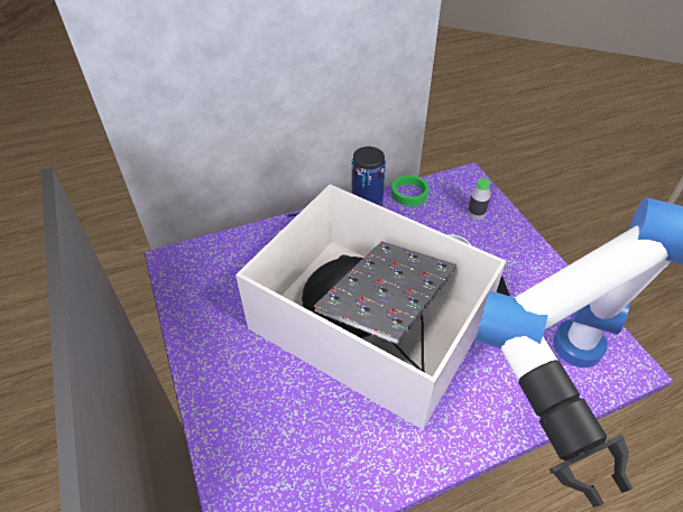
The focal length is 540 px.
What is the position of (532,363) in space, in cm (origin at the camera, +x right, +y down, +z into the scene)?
(24.4, 13.8, 68.4)

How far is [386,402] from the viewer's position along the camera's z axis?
3.199 feet

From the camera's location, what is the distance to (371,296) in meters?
0.98

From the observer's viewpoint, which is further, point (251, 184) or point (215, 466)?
point (251, 184)

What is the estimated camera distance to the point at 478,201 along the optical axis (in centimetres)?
127.7

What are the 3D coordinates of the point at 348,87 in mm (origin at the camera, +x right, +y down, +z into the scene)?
(20, -470, 1506)

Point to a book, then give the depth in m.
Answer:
[386, 291], 0.986 m

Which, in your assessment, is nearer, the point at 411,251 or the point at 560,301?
the point at 560,301

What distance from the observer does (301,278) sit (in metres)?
1.20

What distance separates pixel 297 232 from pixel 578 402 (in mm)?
633

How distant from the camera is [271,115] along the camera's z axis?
147.9cm

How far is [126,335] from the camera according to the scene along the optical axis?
4.248 feet

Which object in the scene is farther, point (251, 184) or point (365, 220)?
point (251, 184)

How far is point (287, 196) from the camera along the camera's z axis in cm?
170.6

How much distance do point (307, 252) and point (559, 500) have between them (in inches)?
49.14

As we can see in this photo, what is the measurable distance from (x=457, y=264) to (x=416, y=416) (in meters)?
0.31

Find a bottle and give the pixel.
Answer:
(479, 199)

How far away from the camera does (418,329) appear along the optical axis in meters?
1.10

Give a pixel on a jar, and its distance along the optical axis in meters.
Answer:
[368,174], 1.242 meters

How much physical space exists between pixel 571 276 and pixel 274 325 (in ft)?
1.81
